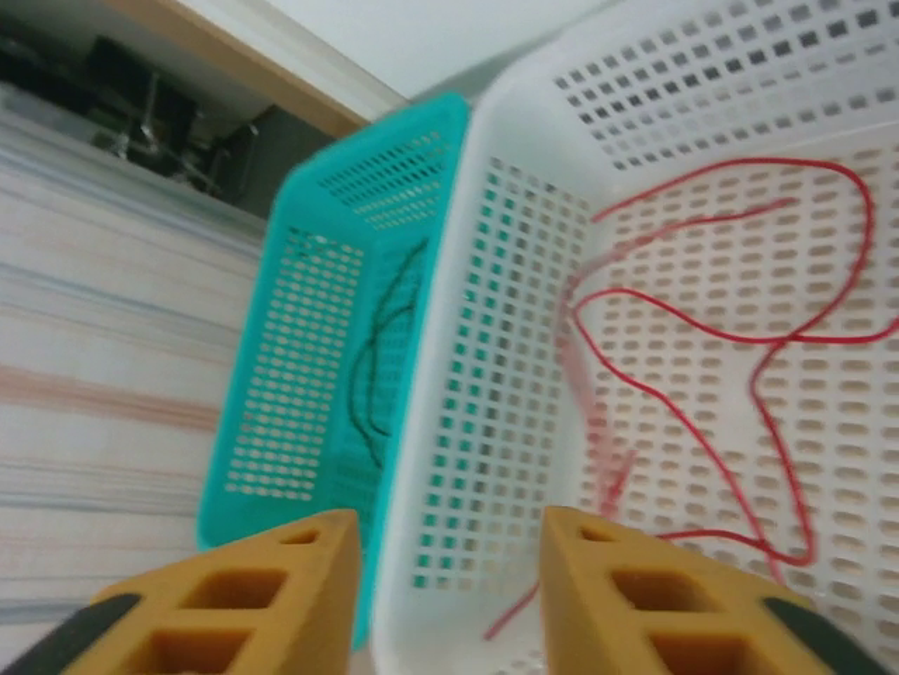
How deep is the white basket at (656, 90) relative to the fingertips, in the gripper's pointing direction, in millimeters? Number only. 256
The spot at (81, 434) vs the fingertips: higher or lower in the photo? higher
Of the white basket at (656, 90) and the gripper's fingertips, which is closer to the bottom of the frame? the gripper's fingertips
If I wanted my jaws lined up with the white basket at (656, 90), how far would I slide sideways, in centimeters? right 10.9
